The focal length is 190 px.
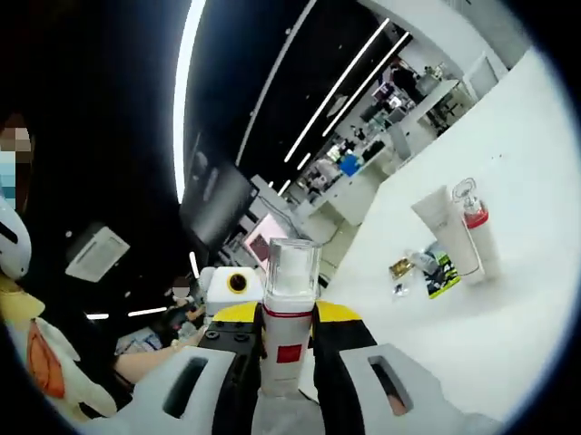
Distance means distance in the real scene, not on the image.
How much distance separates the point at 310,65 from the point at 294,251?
4.157m

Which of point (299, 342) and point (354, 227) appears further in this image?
point (354, 227)

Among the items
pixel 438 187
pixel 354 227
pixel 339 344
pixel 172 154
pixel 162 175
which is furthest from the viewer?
pixel 354 227

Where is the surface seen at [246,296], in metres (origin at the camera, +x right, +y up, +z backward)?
(-0.051, -0.097, -0.222)

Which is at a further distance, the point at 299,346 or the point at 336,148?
the point at 336,148

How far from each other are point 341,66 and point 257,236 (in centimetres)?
486.9

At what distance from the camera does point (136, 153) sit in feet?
5.278

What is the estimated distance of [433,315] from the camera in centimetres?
22.9

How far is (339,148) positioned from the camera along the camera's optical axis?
5.275 m

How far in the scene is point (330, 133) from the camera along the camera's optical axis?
5.445m

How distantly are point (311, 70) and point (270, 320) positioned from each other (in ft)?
14.197

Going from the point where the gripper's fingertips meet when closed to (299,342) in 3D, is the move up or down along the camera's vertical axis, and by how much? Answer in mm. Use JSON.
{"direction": "down", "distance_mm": 19}

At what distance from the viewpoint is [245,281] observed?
232 mm

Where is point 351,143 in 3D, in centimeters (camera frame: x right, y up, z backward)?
(193.1, 225.3, -522.5)

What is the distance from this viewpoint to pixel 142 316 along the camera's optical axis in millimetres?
3981

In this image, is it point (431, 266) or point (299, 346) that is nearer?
point (299, 346)

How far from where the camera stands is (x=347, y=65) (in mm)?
3526

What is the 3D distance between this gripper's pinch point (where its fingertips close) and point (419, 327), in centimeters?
28.2

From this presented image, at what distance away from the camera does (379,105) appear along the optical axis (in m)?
4.065

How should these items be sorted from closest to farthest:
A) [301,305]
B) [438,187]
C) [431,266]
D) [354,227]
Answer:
[301,305] → [431,266] → [438,187] → [354,227]

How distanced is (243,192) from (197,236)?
0.589 metres

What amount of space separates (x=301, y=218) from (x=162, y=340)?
535.7 centimetres

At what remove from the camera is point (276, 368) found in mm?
100

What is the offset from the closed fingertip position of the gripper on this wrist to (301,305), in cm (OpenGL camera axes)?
(-0.3, 0.8, 3.1)

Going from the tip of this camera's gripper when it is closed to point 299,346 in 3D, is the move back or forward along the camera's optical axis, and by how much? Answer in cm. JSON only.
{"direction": "back", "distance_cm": 2.9}

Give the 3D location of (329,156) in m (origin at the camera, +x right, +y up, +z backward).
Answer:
(1.255, 1.838, -5.353)

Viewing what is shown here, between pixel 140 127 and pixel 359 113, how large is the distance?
211.58 inches
